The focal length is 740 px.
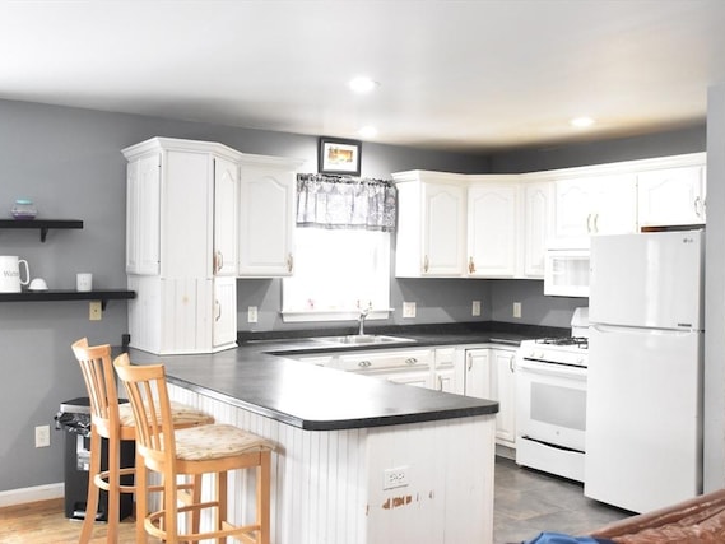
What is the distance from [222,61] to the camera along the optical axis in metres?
3.52

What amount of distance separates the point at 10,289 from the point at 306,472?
94.3 inches

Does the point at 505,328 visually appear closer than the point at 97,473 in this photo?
No

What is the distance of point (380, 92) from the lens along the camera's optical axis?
13.5 feet

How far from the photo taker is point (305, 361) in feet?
15.8

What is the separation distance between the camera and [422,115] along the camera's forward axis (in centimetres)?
473

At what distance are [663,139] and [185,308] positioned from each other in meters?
3.49

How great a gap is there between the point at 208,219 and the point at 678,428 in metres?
2.91

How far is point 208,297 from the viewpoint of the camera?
14.7 feet

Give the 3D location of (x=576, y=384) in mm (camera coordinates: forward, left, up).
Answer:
(4856, -1401, -734)

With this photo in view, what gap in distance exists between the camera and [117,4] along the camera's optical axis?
109 inches

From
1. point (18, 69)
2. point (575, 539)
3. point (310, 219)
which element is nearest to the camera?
point (575, 539)

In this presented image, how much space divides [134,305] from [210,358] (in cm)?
77

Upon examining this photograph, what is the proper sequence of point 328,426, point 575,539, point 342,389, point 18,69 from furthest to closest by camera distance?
1. point 18,69
2. point 342,389
3. point 328,426
4. point 575,539

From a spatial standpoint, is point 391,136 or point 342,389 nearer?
point 342,389

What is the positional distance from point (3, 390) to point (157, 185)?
1.52 m

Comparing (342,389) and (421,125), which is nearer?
(342,389)

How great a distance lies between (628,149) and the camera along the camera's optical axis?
216 inches

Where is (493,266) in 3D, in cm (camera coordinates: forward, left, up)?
(592, -105, 4)

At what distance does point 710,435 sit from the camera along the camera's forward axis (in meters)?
3.91

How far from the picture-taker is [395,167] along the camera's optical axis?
19.6 ft

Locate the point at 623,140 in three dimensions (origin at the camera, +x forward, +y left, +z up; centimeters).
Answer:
(553, -195, 98)

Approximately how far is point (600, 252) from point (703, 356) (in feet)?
2.81
